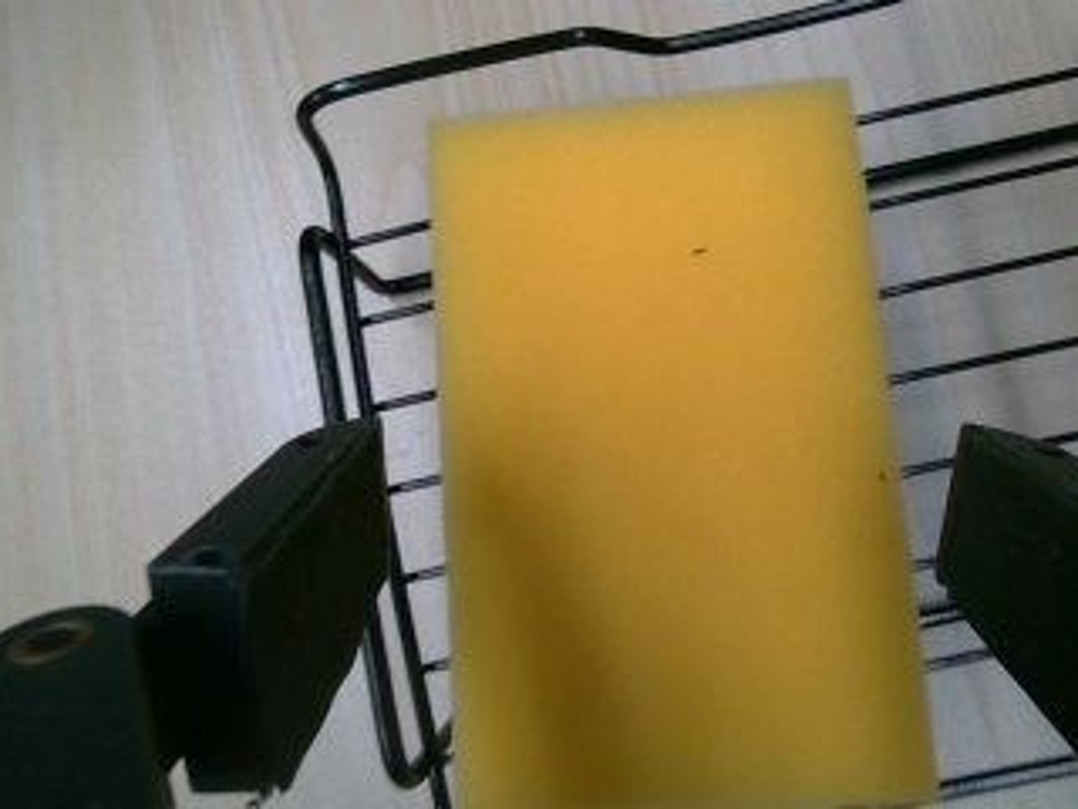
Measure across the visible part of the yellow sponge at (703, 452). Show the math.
Actual size ~ 6.7 cm
Opposite edges: (444, 469), (891, 440)
Size in the image = sqrt((891 - 444)**2 + (469 - 440)**2) = 448 px
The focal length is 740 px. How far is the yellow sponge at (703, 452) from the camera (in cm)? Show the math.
Distance from the camera = focal length * actual size / size in the image = 740 * 6.7 / 448 = 11.1 cm
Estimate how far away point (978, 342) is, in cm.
17.5
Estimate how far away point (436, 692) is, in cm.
17.4
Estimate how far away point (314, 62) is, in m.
0.197
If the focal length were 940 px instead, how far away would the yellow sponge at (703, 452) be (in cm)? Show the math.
Distance from the camera = focal length * actual size / size in the image = 940 * 6.7 / 448 = 14.1 cm
